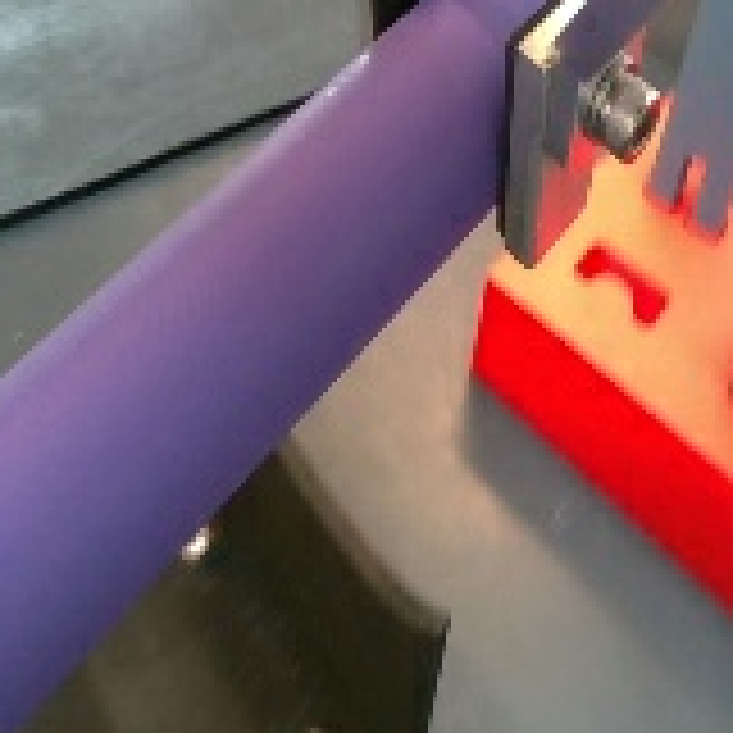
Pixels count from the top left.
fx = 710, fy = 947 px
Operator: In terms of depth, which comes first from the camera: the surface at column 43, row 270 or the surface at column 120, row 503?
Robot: I'd say the surface at column 120, row 503.
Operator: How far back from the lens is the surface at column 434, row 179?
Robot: That's 13 cm.
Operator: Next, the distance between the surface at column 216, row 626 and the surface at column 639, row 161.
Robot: Best guess: 27 cm.
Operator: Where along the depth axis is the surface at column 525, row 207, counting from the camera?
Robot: Around 14 cm.
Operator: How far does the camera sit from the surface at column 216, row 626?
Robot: Its depth is about 27 cm.
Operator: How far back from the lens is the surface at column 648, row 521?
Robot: About 30 cm from the camera.
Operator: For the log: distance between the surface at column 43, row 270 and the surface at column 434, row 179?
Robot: My estimate is 30 cm.
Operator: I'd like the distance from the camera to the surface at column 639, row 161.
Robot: I'd estimate 37 cm.
